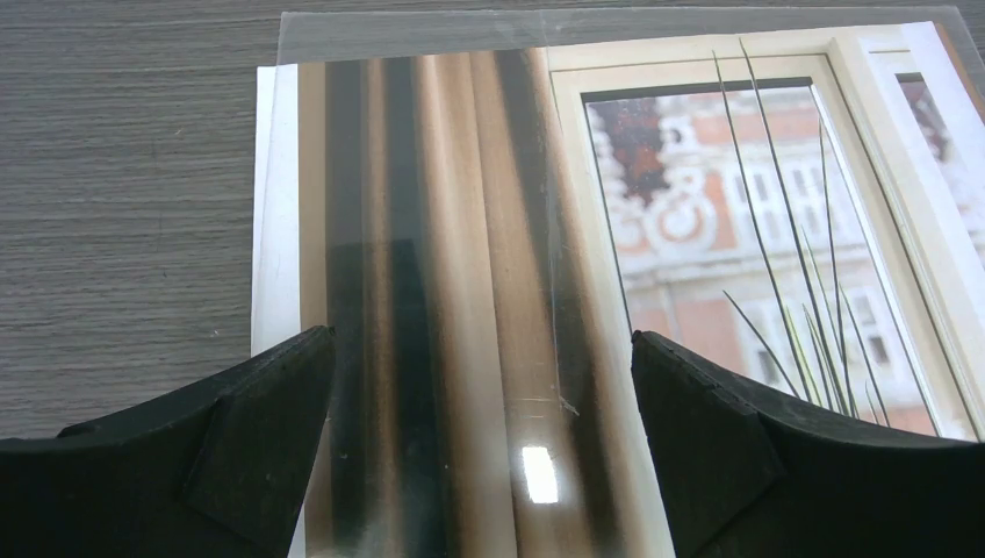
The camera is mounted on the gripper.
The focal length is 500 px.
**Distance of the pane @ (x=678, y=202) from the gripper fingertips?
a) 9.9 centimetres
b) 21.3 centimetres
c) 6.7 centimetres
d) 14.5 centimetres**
a) 9.9 centimetres

